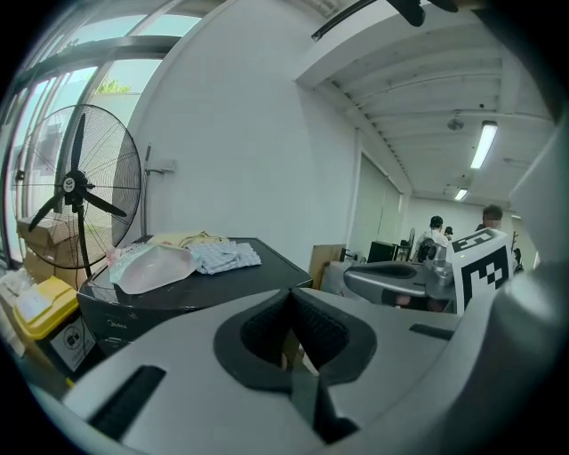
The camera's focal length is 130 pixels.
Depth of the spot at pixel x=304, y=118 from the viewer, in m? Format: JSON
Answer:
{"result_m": 1.083}
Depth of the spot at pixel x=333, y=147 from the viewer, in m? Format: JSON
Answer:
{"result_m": 1.366}
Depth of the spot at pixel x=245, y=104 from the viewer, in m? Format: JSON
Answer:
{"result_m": 0.783}
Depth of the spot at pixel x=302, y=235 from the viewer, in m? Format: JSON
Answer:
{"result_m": 1.322}
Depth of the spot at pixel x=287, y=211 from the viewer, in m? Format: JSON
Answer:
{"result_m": 1.172}
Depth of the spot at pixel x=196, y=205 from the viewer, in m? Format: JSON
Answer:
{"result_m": 0.771}
